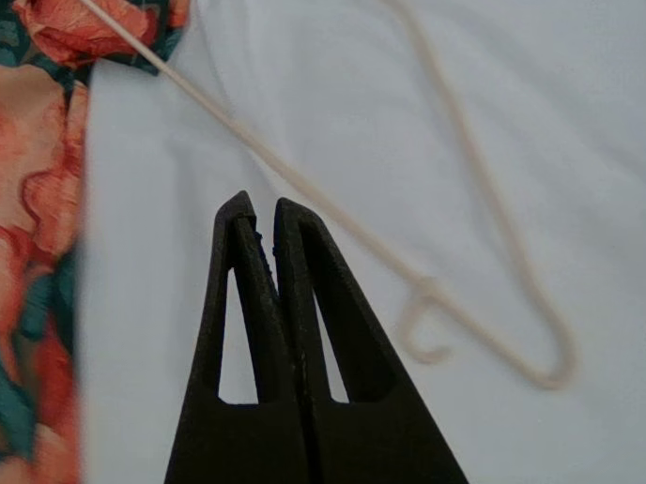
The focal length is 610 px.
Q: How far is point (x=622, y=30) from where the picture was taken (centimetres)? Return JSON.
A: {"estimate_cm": 31.7}
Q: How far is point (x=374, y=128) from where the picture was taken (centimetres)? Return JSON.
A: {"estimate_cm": 31.0}
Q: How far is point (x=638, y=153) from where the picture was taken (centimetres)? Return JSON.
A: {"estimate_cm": 30.7}
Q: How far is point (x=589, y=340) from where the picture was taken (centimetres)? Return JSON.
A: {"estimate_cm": 28.7}
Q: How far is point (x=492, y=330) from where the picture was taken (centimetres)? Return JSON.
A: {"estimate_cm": 28.6}
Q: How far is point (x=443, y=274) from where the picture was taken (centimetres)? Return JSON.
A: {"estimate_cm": 29.2}
